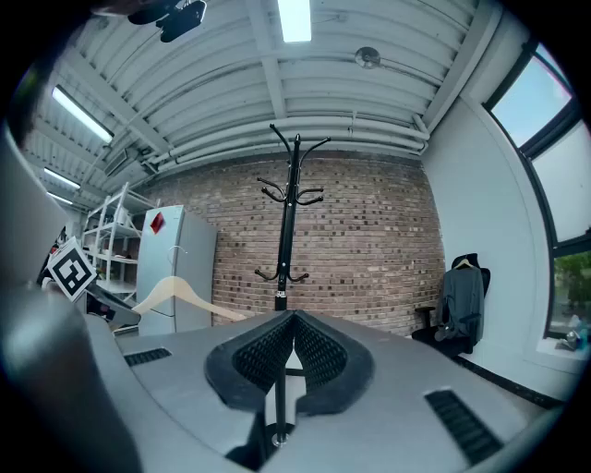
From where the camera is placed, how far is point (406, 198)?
4.405 feet

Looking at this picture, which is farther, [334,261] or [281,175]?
[281,175]

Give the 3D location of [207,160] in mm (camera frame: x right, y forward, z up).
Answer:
(-1248, 1591, 1085)

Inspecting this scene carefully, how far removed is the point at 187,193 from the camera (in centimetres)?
156.8

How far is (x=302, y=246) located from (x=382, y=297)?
93.4cm

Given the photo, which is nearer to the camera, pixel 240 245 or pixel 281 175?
pixel 240 245

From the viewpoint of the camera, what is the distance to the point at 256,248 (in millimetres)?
1354

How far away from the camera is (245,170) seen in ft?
5.097

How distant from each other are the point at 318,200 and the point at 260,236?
3.154 ft

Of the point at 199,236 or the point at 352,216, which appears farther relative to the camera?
the point at 352,216

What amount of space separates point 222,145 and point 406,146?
2.287 m

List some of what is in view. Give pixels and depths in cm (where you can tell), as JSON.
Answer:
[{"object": "hanger", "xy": [179, 294]}, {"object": "coat rack", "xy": [286, 231], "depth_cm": 55.3}]

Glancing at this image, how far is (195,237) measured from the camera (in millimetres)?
1029

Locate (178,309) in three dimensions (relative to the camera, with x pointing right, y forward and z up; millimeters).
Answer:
(-911, 808, -551)

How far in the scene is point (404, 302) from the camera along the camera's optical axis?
1118 mm

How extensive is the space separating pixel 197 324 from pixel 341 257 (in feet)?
4.888

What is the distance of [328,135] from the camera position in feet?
4.254

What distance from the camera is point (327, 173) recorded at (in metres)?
1.479
